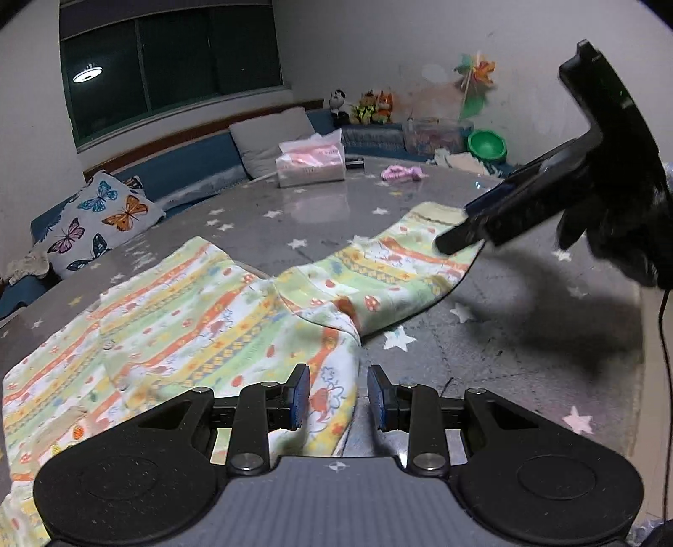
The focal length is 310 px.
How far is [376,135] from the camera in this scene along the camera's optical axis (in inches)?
80.56

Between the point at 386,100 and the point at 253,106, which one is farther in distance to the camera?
the point at 253,106

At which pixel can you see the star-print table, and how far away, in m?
(526,349), 0.194 m

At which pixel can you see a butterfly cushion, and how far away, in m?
(105, 219), 1.137 m

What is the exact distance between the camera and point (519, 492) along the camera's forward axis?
0.045 m

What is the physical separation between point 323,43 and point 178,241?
2.659m

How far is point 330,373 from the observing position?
0.184 meters

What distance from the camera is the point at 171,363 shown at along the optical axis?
0.221 m

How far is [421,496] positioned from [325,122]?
8.362 ft

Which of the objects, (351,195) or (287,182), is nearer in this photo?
(351,195)

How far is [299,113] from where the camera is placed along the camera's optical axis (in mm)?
1943

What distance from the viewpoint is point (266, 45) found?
2305 millimetres

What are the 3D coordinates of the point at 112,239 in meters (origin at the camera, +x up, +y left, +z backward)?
(0.257, 1.032, -1.133)

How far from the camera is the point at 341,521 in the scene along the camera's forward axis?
45 millimetres

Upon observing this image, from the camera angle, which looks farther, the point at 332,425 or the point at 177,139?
the point at 177,139

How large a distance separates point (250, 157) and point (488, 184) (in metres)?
1.710

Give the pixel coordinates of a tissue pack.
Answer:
(311, 164)

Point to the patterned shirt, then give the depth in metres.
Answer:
(202, 320), 0.261 metres

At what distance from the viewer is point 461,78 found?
1.531 metres

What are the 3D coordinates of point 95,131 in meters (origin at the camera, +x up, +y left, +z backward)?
(1.273, 1.894, -1.620)

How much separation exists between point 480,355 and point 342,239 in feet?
0.684
